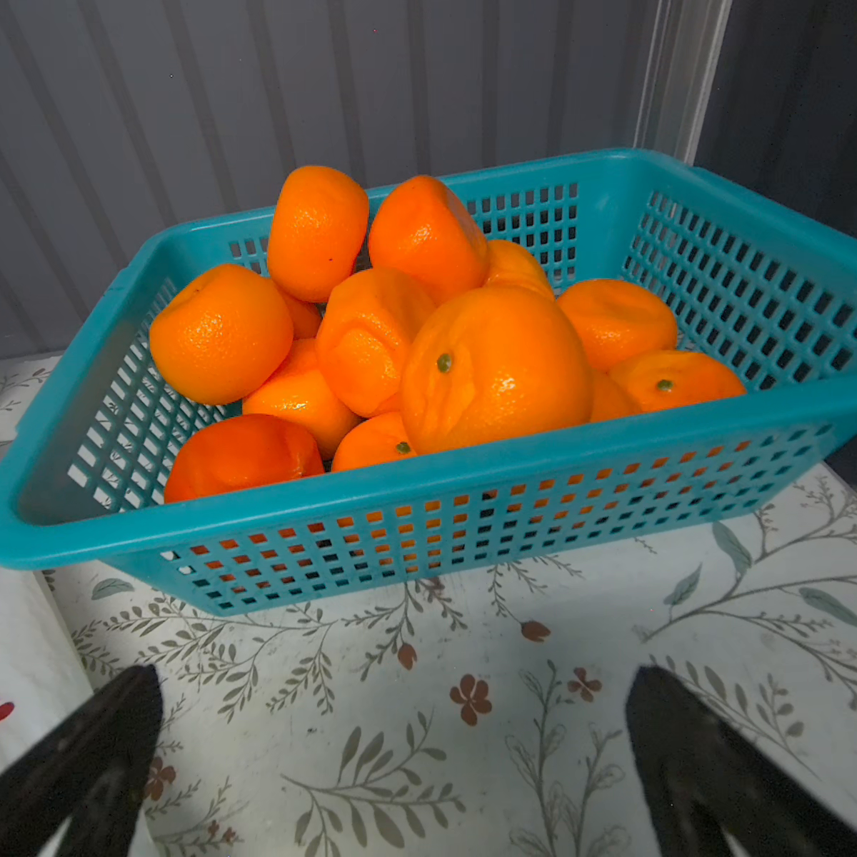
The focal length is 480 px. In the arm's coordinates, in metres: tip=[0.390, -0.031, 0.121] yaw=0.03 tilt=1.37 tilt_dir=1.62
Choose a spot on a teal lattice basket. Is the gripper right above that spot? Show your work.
Teal lattice basket: pixel (401, 496)
Going straight down, the gripper lands at: (430, 850)
Gap right in the picture: about -0.001 m
Gap up in the picture: about 0.055 m
Picture right, in the arm's axes = (cos(yaw), sin(yaw)) = (cos(0.03), sin(0.03)) = (1.000, 0.030)
Picture up, in the arm's axes = (-sin(yaw), cos(yaw)) = (-0.030, 1.000)
Move = gap right * picture right + gap up * picture up = -0.001 * (1.000, 0.030) + 0.055 * (-0.030, 1.000) = (-0.003, 0.055) m
New position = tip + move = (0.390, -0.031) + (-0.003, 0.055) = (0.387, 0.024) m
Length of the move = sqrt((-0.003)^2 + 0.055^2) = 0.055 m
Lined up (within 0.02 m)? 0.055 >= 0.02, so no
